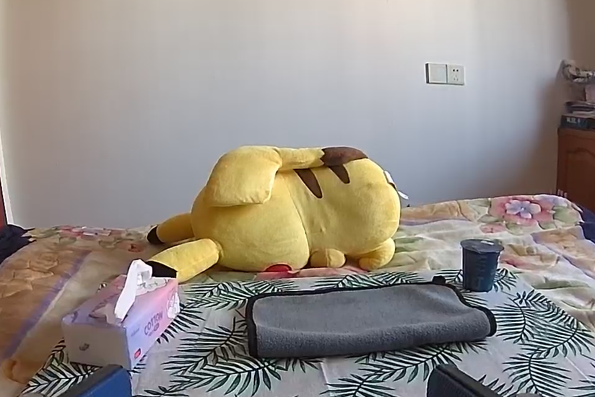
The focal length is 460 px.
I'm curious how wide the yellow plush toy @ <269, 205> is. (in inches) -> roughly 8.1 in
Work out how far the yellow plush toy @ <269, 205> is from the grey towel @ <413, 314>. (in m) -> roughly 0.325 m
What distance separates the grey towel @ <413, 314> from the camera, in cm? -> roughly 55.0 cm
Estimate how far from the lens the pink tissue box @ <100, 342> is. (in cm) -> roughly 45.5 cm
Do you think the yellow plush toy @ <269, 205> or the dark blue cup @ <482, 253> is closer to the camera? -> the dark blue cup
